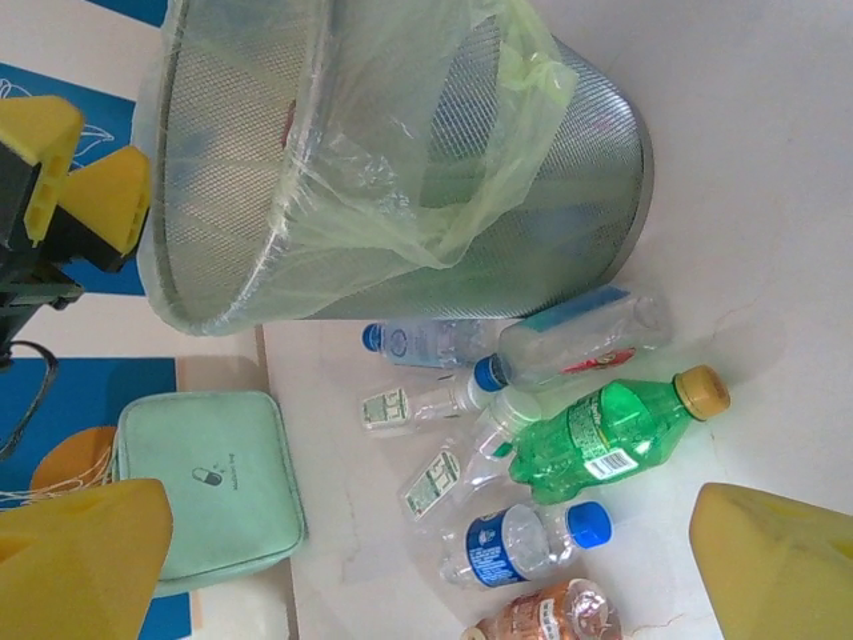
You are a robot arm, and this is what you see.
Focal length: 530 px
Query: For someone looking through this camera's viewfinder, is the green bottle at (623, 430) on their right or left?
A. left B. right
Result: B.
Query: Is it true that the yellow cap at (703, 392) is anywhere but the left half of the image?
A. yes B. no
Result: A.
